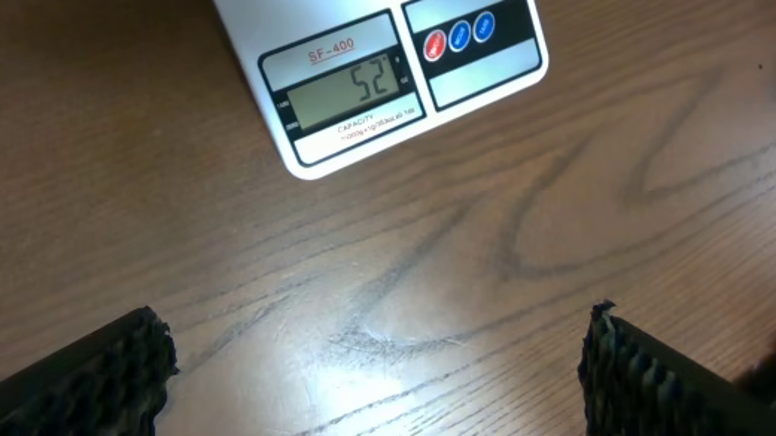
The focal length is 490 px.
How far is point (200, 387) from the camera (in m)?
0.23
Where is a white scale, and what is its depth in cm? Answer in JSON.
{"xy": [379, 8], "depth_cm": 22.7}
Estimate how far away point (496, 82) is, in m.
0.25
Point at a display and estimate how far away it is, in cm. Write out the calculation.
Pixel: (362, 84)
Edges: (293, 110), (393, 72)
Apparent span = √((393 − 293)² + (110 − 72)²) = 107 px
Real span ≈ 5.1 cm
Depth = focal length × real span / apparent span = 490 × 5.1 / 107 = 23.4 cm
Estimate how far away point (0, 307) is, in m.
0.21
